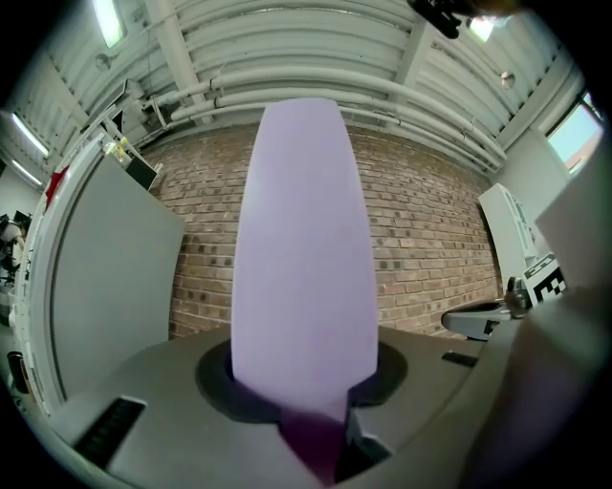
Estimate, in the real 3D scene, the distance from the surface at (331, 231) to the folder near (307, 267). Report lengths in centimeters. about 2.2 cm
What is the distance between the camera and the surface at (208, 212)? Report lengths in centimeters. about 71.7 cm
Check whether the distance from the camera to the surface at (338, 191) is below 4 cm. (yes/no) no
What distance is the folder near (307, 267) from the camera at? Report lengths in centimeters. about 6.7 cm
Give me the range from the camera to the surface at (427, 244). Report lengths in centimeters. about 70.9 cm
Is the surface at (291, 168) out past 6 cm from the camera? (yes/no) yes
